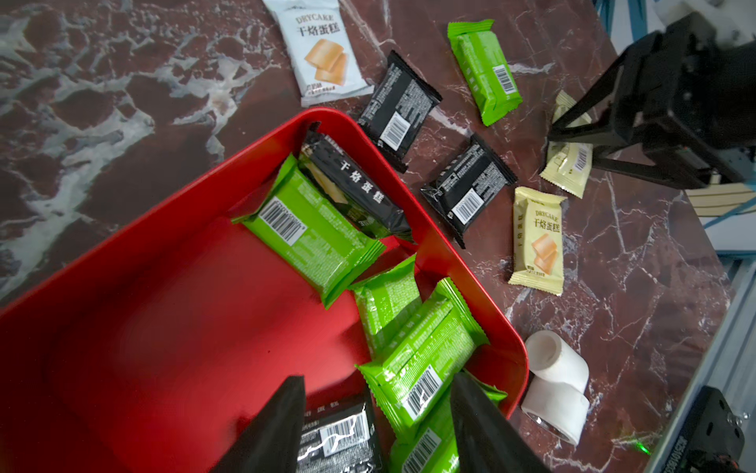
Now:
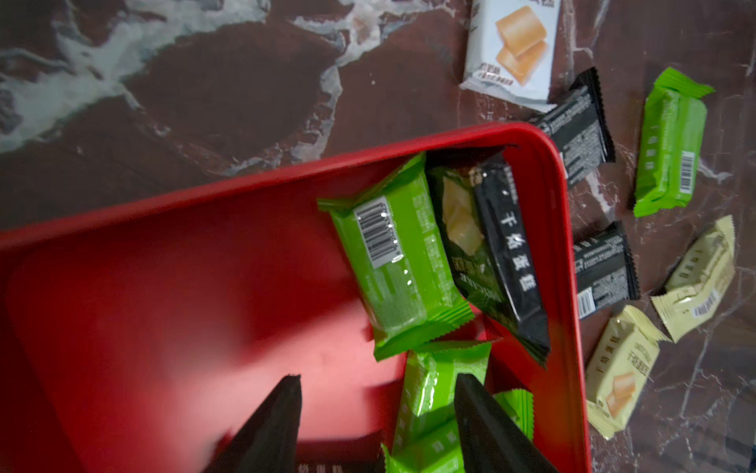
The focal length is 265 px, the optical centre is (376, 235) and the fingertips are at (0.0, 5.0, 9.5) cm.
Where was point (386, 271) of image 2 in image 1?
[301, 243]
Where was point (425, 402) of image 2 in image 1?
[376, 322]
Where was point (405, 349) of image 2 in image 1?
[342, 291]
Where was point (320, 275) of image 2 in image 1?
[263, 271]
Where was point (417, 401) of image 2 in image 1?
[370, 324]
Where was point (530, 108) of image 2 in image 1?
[362, 96]
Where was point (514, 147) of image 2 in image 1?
[319, 123]
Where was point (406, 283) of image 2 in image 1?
[319, 245]
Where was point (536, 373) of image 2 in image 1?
[451, 263]
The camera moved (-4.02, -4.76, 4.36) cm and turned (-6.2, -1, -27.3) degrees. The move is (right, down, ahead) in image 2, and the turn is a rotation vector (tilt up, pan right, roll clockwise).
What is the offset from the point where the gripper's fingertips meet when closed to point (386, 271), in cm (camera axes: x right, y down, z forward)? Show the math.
In image 1: (301, 243)
Lens distortion: small
Without the rotation = (301, 243) rotated by (6.2, 1, 27.3) degrees = (317, 181)
Disparity in y = 181 - 271 = -90 px
Pixels from centre = 181 - 235 = -54 px
Depth = (focal length * move down - pixels from centre * move ahead) / disparity = (265 * (-4.76) - (-54) * 4.36) / (-90) = (-1261.4 - (-235.44)) / (-90) = -1025.96 / (-90) = 11.4 cm
Right of the camera = (x - centre x) * depth / focal length = (386 - 376) * 11.4 / 265 = 0.4 cm
Down from the camera = (y - centre y) * depth / focal length = (271 - 235) * 11.4 / 265 = 1.5 cm
From the fingertips = (right, down, depth) - fingertips = (0.4, 1.5, 11.4) - (0.0, 5.0, 9.5) = (0.4, -3.5, 1.9) cm
Is that point where the fingertips would close? no
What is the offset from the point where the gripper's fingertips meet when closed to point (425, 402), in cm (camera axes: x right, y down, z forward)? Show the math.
In image 1: (376, 322)
Lens distortion: small
Without the rotation = (376, 322) rotated by (6.2, 1, 27.3) degrees = (348, 284)
Disparity in y = 284 - 402 = -118 px
Pixels from centre = 284 - 235 = 49 px
Depth = (focal length * move down - pixels from centre * move ahead) / disparity = (265 * (-4.76) - 49 * 4.36) / (-118) = (-1261.4 - 213.64) / (-118) = -1475.04 / (-118) = 12.5 cm
Right of the camera: about 2.3 cm
Down from the camera: about 7.4 cm
From the fingertips = (right, down, depth) - fingertips = (2.3, 7.4, 12.5) - (0.0, 5.0, 9.5) = (2.3, 2.4, 3.0) cm
Is that point where the fingertips would close? no
